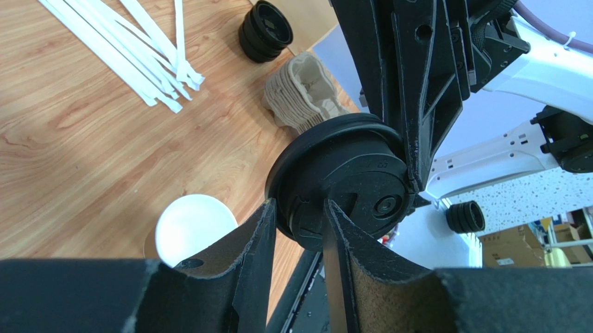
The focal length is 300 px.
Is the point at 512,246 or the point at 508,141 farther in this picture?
the point at 512,246

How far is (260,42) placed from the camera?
531mm

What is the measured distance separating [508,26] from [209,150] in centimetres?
38.6

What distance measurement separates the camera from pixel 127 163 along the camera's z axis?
1.215 ft

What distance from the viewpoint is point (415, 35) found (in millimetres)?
156

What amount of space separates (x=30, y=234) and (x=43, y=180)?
5.5cm

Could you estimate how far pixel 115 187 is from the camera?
1.155 feet

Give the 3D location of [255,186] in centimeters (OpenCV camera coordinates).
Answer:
(-7.4, 2.7, 48.7)

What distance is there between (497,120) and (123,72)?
812 millimetres

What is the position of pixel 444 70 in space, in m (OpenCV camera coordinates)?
(0.088, -0.060, 0.181)

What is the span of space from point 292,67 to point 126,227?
0.340 meters

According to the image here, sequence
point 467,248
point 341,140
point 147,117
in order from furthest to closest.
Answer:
point 467,248
point 147,117
point 341,140

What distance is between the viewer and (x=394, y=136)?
0.158 m

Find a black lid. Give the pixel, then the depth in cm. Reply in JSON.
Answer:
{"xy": [355, 181], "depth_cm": 15.1}

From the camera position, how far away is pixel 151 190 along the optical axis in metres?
0.378

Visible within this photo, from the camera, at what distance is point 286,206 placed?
156mm

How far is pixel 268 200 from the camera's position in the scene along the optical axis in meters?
0.144

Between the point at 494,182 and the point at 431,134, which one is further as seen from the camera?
the point at 494,182
